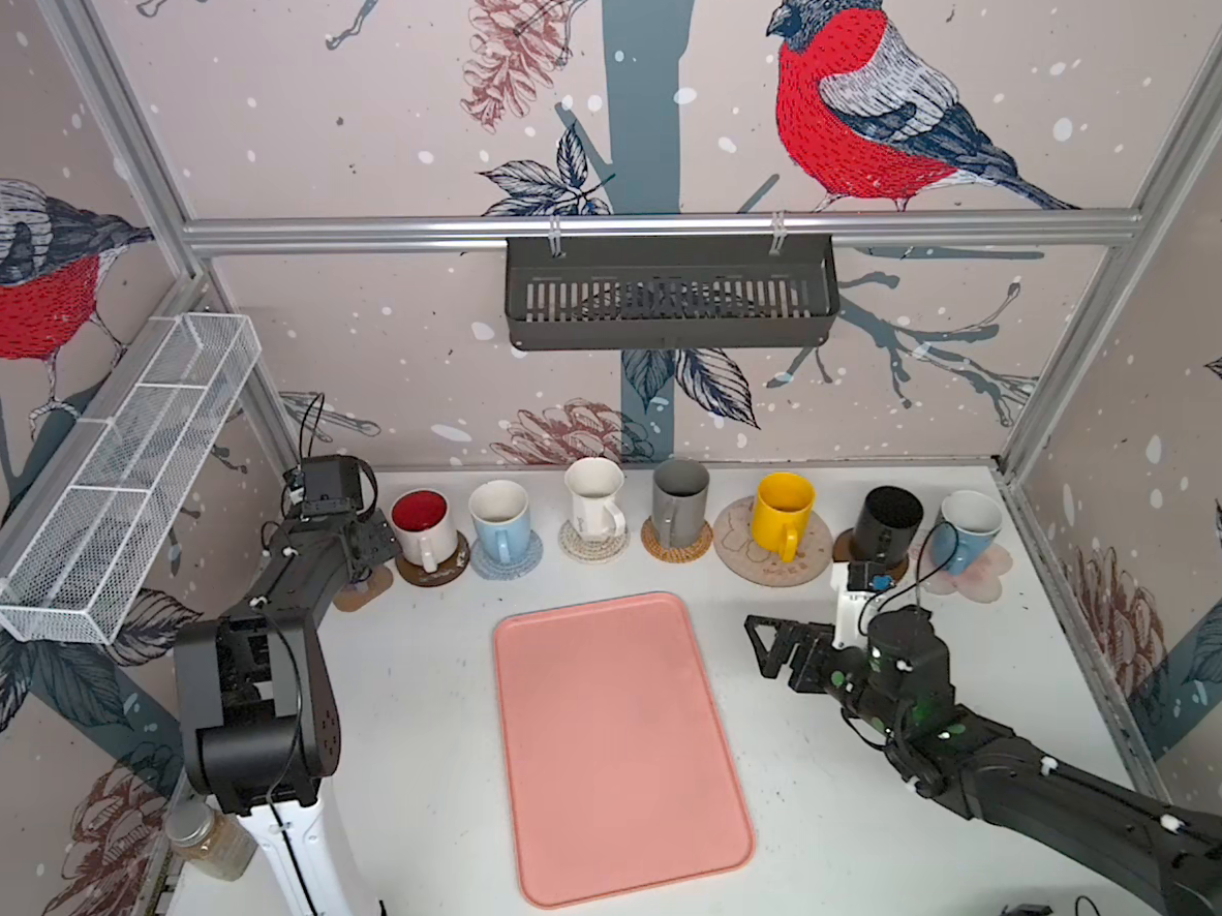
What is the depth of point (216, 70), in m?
0.820
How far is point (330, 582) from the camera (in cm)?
68.6
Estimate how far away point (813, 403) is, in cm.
119.7
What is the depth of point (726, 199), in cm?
94.7
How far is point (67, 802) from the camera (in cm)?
78.0
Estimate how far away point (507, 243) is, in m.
0.922
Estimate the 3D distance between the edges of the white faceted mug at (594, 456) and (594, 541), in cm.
12.2
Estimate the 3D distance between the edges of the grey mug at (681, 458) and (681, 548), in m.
0.130
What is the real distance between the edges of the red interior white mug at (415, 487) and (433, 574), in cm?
13.2
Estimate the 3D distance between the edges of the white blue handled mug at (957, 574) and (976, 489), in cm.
12.9
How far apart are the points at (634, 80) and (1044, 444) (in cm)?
83.7
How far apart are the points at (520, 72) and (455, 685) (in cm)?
73.7
